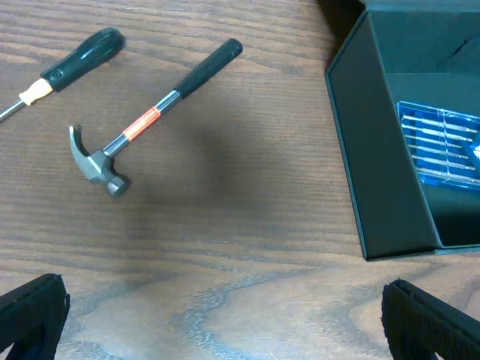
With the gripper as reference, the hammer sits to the left.
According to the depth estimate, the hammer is 24.7cm from the camera.
